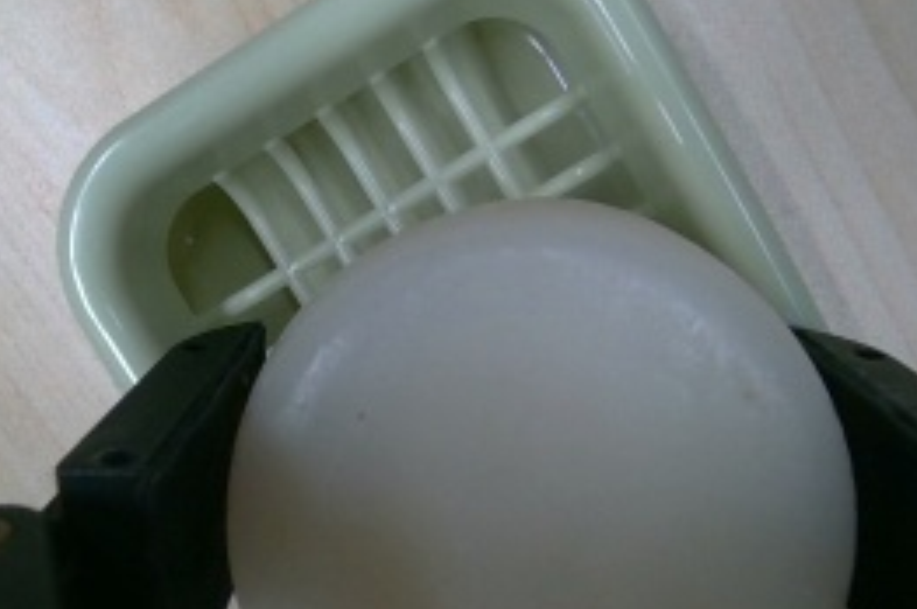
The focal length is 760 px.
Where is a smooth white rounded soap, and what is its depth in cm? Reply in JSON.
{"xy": [544, 505], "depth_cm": 7.2}
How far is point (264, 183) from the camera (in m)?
0.11
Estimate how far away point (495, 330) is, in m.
0.07
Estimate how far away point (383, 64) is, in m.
0.10
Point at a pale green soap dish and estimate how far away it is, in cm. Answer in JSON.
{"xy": [467, 82], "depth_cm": 11.3}
